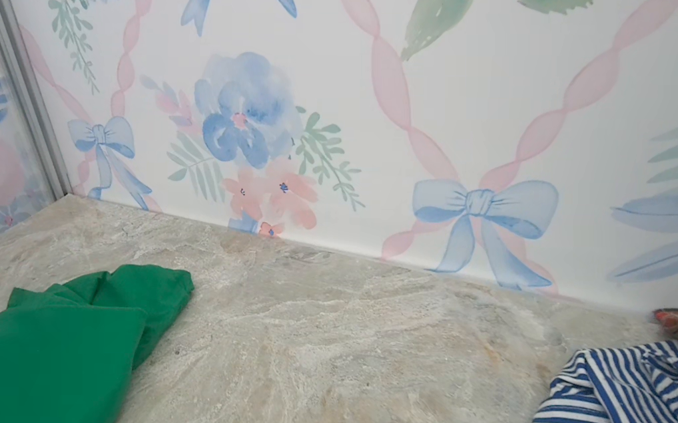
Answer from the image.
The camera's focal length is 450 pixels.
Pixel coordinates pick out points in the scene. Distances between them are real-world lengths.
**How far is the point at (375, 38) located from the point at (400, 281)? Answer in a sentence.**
I get 9.7 in.

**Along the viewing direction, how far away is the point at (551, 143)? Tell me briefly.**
Depth: 19.2 in.

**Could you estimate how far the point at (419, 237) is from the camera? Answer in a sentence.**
The depth is 22.5 in.

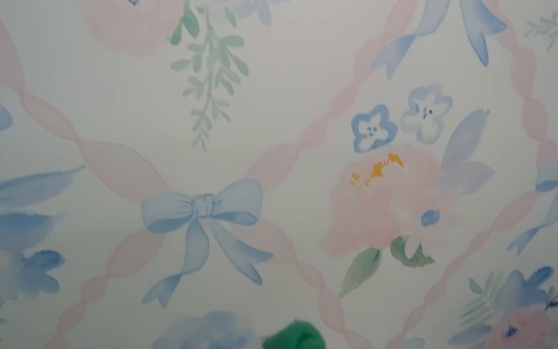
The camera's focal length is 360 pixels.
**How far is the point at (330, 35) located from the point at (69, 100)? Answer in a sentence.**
I get 10.9 in.

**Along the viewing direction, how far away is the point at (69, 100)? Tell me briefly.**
Depth: 14.2 in.

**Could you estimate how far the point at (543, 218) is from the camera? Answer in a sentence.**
The depth is 22.3 in.

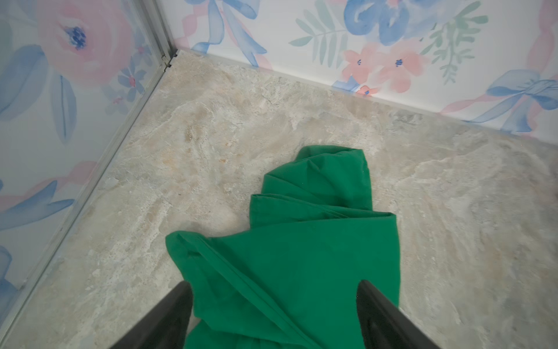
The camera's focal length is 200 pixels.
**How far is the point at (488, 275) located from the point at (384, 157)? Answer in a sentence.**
I get 8.3 in.

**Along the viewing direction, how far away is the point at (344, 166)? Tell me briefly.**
Depth: 11.3 in.

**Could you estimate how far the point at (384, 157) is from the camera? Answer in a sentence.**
The depth is 13.4 in.

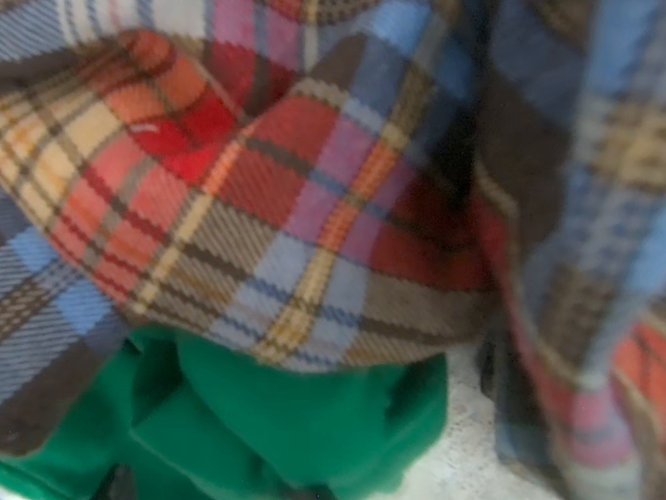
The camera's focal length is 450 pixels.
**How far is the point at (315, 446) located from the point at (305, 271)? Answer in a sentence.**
I get 1.5 in.

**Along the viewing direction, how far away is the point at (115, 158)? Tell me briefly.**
Depth: 2.3 in.

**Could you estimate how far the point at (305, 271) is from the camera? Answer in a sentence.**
The depth is 2.7 in.

